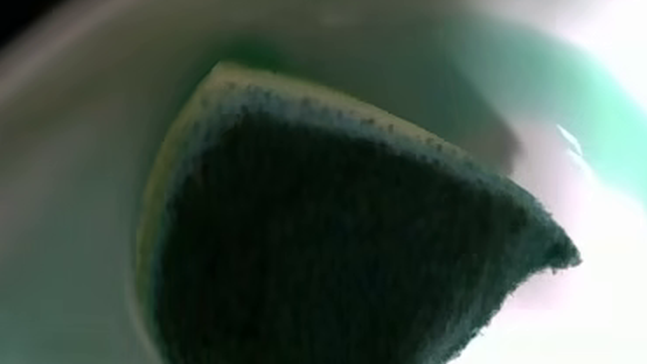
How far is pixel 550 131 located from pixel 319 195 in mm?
49

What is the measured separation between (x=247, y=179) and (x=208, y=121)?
11mm

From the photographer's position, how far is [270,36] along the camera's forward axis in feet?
0.321

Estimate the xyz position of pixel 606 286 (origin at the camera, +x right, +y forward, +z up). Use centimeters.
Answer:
(6.0, 11.8, -2.2)

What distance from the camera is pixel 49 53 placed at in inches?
3.51

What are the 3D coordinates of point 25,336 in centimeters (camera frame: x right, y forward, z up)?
(-5.3, 10.0, -2.8)

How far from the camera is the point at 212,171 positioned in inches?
3.81

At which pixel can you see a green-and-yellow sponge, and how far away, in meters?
[333,251], 0.096 meters

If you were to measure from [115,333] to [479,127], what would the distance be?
0.078m

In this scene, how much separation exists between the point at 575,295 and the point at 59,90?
0.105 meters

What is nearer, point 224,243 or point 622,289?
point 224,243

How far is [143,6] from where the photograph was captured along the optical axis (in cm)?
9.0

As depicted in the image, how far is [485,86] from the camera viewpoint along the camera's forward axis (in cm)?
10.8

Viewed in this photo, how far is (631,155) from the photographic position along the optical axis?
0.373 ft

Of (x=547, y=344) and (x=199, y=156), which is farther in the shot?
(x=547, y=344)

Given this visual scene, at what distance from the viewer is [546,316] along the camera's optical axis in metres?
0.116

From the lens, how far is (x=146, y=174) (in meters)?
0.101
